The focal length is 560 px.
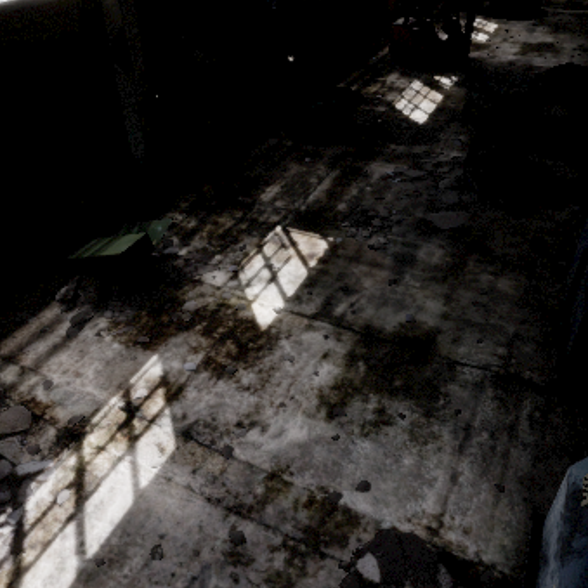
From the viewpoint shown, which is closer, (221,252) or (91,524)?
(91,524)

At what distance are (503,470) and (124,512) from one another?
14.3 ft

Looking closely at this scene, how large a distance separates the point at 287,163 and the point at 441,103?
19.6 ft

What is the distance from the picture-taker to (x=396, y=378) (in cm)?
779

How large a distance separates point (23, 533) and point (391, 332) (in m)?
5.45

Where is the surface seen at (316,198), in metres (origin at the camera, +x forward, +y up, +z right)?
(11.83, 2.07, 0.47)

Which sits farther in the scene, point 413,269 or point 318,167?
point 318,167

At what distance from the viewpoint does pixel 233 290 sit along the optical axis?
369 inches

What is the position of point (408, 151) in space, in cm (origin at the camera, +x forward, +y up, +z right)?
(1363, 353, 280)

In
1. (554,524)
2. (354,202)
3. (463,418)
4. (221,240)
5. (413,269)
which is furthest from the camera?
(354,202)

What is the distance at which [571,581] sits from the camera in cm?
454

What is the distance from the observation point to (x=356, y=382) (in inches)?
305

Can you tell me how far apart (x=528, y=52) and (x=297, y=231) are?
14.7 metres

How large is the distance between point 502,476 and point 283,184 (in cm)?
779

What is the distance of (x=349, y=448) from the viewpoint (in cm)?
691

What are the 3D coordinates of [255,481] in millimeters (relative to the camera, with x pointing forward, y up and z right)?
(6554, -2159, -455)

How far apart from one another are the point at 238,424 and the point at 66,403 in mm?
2381

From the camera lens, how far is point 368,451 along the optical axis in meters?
6.87

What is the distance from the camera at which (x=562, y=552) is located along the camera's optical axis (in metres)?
4.85

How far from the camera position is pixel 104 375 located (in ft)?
25.8

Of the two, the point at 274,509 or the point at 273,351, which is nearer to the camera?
the point at 274,509

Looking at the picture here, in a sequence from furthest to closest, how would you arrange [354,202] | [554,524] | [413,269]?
[354,202] > [413,269] > [554,524]

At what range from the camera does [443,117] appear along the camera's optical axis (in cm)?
1539
